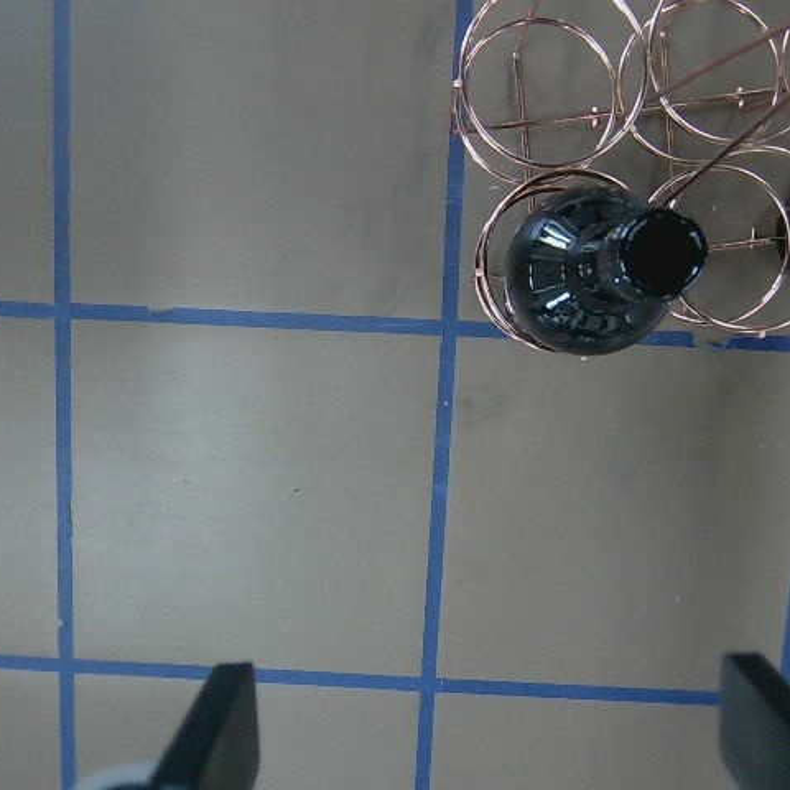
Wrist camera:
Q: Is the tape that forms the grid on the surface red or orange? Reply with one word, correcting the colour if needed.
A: Blue
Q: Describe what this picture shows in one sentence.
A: A view from above shows a shiny dark bottle standing in a copper-coloured wire rack on a grey surface marked with a grid of blue tape, with dark gripper fingers at the bottom edge.
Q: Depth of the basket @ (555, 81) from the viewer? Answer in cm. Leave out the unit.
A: 45.6
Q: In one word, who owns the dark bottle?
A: Unknown
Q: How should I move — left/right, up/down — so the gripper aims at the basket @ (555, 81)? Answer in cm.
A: right by 6.4 / up by 21.8
